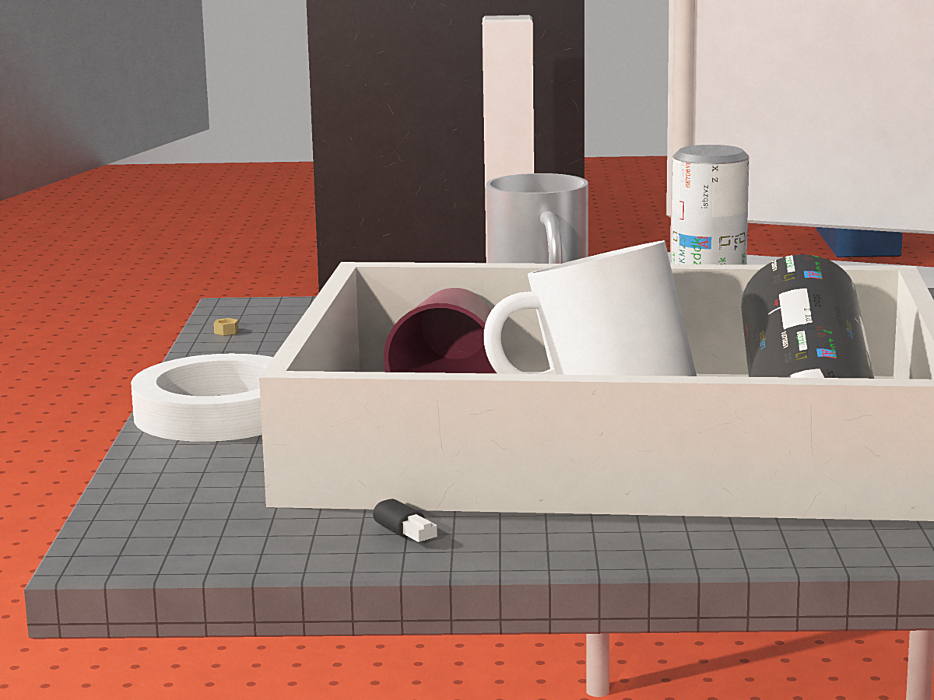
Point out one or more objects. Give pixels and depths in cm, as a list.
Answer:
- nut (226, 327): 134.2 cm

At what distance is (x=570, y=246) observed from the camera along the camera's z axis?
135.3cm

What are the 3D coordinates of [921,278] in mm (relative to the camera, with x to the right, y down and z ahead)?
(289, -45, 1166)

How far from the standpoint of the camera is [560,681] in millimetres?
2258

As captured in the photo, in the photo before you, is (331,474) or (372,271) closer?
(331,474)

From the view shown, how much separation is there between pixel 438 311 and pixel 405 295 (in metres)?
0.031

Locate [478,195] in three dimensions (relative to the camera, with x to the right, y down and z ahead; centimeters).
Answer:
(2.4, -33.0, 391.6)

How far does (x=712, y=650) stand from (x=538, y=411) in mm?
1424

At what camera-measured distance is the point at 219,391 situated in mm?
1205

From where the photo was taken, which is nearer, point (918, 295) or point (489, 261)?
point (918, 295)

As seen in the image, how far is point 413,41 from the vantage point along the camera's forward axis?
3.825m

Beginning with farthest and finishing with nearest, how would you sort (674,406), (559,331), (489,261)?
(489,261) → (559,331) → (674,406)

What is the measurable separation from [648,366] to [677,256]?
0.861 feet

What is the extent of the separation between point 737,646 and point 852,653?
144 millimetres

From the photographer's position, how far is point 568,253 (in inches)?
53.27

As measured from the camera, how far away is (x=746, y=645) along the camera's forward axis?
2.343m

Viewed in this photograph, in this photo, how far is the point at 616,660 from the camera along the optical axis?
7.579 ft

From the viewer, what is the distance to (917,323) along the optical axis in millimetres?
1099
